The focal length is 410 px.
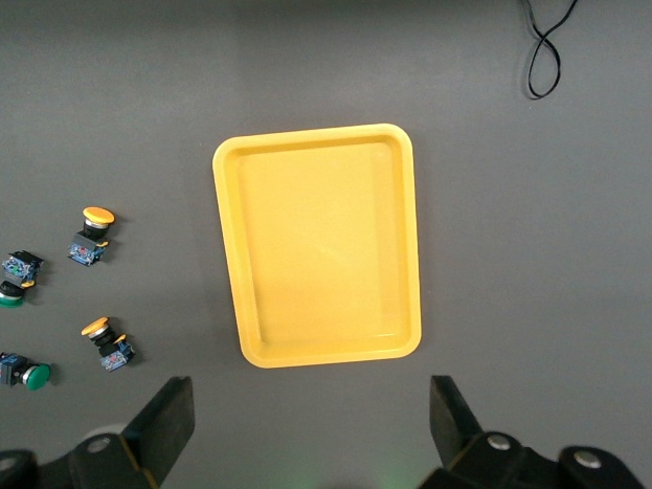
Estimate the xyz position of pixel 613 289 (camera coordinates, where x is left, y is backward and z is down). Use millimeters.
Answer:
(-429, -592, 67)

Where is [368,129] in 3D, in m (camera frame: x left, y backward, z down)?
(-0.056, -0.530, -0.151)

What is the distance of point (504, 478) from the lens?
8.9cm

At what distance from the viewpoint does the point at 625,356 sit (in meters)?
0.61

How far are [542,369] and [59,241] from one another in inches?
30.01

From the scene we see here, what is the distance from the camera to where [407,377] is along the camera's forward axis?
63.2 cm

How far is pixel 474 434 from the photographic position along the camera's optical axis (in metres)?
0.11

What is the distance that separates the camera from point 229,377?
641 millimetres

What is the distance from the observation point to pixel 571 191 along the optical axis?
0.56 metres

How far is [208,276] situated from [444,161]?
37.9 cm

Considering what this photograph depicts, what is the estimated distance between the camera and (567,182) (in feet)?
1.84

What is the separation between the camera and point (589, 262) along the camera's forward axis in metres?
0.58

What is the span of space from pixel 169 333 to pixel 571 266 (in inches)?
24.24

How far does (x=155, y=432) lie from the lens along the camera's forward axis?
120 millimetres

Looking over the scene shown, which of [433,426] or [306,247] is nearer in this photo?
[433,426]

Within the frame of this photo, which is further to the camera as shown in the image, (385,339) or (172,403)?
(385,339)

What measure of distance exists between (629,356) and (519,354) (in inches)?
6.72

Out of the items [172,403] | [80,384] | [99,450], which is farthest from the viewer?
[80,384]

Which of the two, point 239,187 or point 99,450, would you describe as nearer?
point 99,450

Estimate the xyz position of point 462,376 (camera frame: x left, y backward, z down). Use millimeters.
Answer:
(-213, -629, 207)

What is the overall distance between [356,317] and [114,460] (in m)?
0.53

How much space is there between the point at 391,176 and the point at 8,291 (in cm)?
57.9

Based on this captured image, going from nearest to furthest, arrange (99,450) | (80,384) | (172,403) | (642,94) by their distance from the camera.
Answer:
(99,450)
(172,403)
(642,94)
(80,384)
